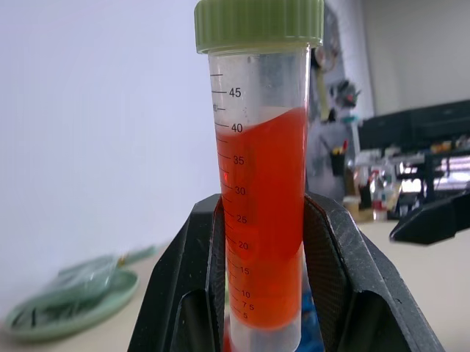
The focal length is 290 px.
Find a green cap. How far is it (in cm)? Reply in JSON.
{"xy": [229, 25], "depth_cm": 6.7}
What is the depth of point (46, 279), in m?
0.546
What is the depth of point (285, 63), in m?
0.071
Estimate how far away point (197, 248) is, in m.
0.069
